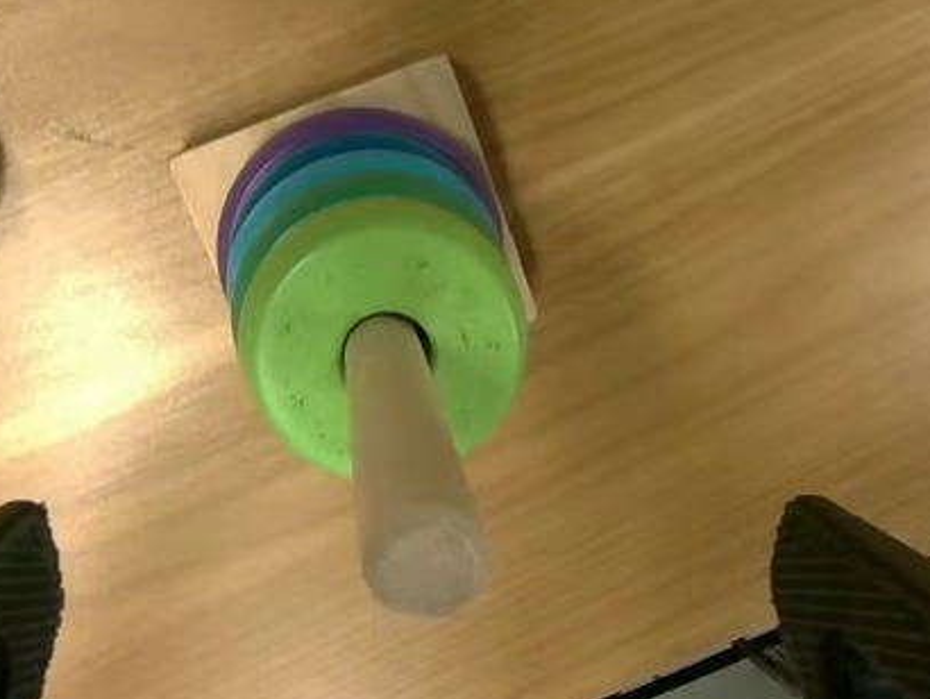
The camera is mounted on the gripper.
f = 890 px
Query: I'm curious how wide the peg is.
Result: Somewhere near 15 mm.
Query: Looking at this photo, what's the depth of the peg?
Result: About 117 mm from the camera.
